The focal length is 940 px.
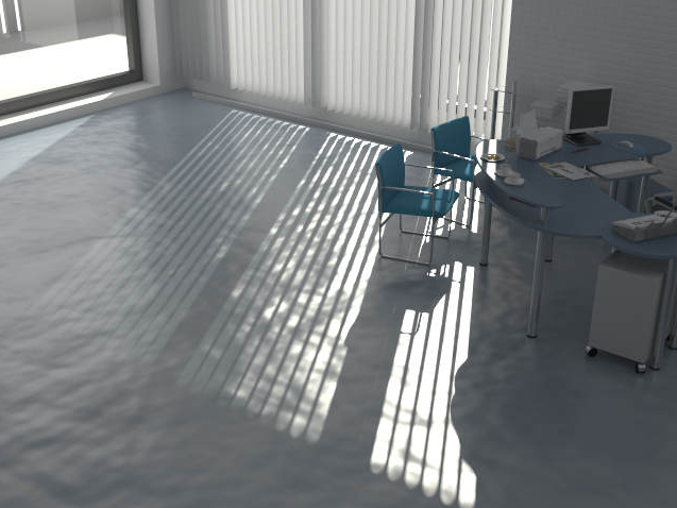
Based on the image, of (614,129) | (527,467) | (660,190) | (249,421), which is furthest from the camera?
(614,129)

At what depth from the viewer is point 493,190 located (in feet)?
19.4

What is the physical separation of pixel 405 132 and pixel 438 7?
1.32m

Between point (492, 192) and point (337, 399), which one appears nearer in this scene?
point (337, 399)

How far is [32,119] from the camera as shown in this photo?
372 inches

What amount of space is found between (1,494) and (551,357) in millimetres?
3040

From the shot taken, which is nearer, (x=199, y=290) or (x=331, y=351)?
(x=331, y=351)

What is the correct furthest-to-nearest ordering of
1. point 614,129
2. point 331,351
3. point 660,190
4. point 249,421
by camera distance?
point 614,129
point 660,190
point 331,351
point 249,421

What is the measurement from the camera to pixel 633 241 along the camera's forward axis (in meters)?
5.18

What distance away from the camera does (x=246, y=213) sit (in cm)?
754

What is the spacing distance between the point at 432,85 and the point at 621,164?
269cm

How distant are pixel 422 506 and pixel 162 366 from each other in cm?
186

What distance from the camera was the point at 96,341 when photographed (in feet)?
18.7

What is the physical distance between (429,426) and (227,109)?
6.05 metres

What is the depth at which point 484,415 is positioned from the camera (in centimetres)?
498

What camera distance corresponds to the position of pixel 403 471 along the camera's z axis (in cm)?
455

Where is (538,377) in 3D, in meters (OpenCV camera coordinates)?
(1.14, 0.71, 5.32)

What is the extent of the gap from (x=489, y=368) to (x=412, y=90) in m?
4.16

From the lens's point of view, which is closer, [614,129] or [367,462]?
[367,462]

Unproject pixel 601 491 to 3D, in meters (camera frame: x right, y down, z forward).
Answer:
(1.25, 1.13, 4.40)

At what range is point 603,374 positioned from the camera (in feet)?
17.5

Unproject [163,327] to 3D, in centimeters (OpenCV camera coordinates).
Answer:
(-106, 45, 585)

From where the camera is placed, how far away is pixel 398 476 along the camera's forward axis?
14.8 ft
